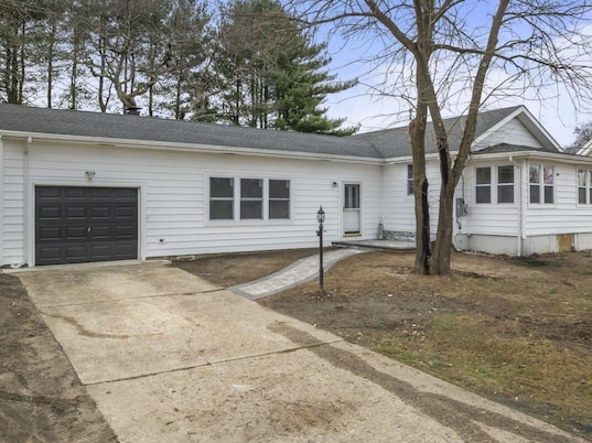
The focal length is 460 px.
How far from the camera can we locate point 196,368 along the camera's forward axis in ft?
14.2

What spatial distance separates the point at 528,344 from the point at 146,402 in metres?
3.87

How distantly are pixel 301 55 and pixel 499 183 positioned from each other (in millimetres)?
16406

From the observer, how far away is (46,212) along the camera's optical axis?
10.2 m

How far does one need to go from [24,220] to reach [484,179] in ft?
38.6

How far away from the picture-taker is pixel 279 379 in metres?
4.05

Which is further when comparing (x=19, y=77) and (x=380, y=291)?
(x=19, y=77)

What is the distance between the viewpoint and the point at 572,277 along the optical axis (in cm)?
967

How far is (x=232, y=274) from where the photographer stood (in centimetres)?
945

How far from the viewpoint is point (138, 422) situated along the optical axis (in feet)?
10.6

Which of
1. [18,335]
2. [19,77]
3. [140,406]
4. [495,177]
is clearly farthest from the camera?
[19,77]

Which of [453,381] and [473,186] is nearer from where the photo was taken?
[453,381]

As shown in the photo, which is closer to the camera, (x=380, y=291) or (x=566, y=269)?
(x=380, y=291)

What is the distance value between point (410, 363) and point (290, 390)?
1348 millimetres

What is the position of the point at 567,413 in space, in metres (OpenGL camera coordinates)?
(2.03, -1.44, -3.41)

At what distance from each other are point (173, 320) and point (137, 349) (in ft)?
3.90

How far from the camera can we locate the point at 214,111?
85.3ft

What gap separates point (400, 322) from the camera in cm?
595

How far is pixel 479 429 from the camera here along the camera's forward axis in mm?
3133

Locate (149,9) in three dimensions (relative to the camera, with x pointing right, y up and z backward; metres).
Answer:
(-7.41, 10.75, -23.21)

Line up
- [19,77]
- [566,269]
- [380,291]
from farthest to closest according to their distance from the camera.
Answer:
[19,77] > [566,269] > [380,291]

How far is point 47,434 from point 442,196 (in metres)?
7.70

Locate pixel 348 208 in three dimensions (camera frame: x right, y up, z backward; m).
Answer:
(1.73, 0.42, -14.90)
